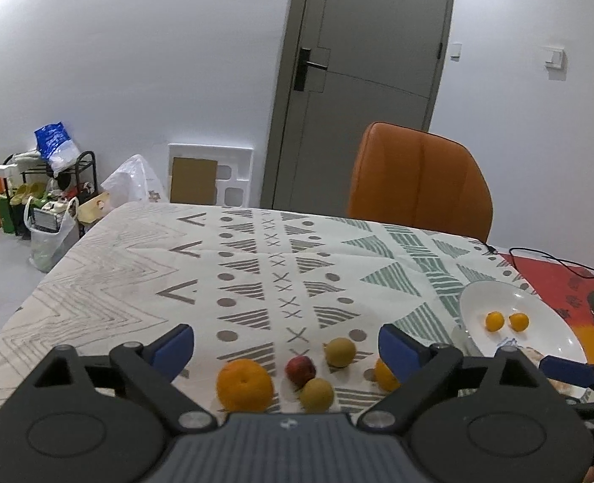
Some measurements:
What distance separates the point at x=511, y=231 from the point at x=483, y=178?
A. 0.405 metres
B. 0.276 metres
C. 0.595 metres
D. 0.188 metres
A
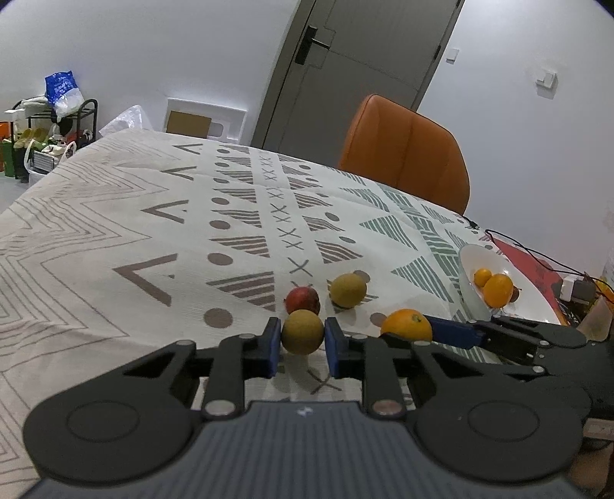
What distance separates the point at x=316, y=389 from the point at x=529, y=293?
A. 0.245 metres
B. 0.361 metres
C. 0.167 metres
B
